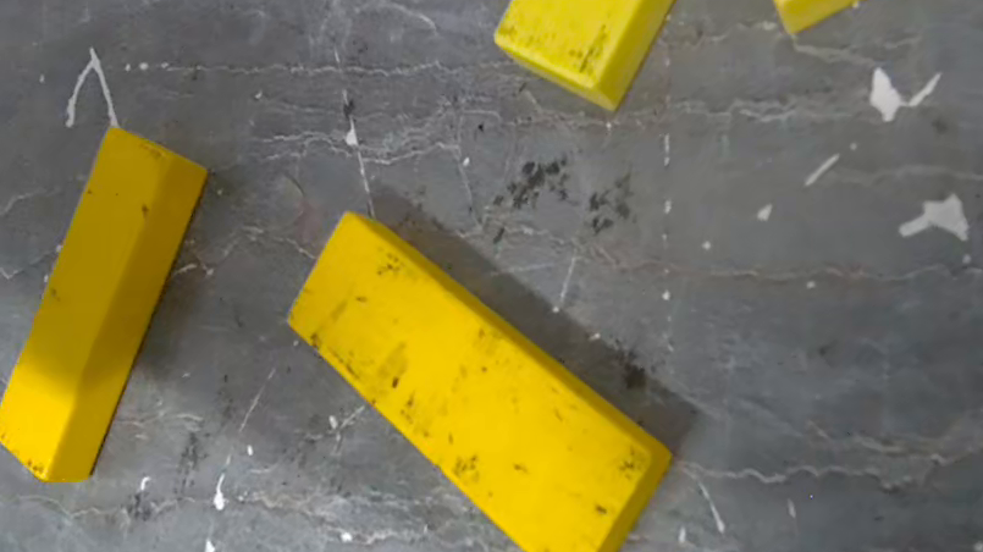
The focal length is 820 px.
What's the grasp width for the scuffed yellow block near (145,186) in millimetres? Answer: roughly 31 millimetres
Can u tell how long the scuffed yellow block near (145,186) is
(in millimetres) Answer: roughly 90 millimetres
